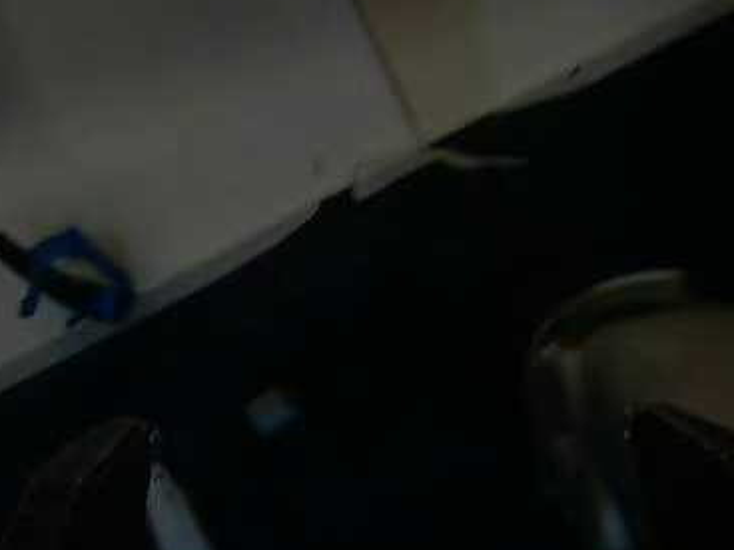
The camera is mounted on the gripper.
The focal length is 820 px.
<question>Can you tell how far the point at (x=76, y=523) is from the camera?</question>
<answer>Around 3.1 inches</answer>
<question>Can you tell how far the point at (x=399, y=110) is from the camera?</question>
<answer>Around 23.6 inches</answer>
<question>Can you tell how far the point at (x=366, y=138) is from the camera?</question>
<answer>Around 23.5 inches</answer>
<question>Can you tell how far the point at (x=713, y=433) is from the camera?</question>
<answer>Around 3.9 inches</answer>
